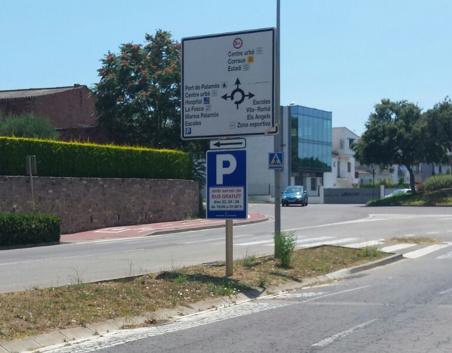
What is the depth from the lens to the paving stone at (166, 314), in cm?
940.6
